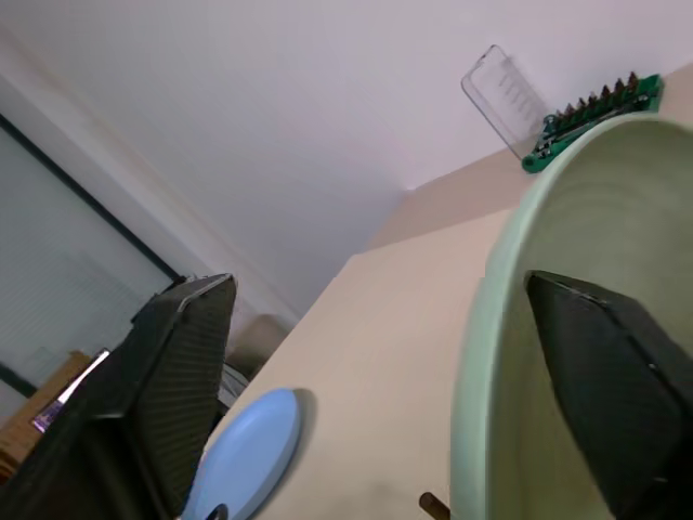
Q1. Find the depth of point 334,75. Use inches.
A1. 31.6 inches

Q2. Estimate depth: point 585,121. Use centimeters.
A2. 55.0 centimeters

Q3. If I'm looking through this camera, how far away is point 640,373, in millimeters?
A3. 64 millimeters

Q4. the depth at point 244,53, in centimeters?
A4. 87.6 centimeters

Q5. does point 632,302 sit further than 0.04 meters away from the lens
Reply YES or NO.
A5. YES

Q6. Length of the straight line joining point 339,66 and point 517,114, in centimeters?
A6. 33.7 centimeters

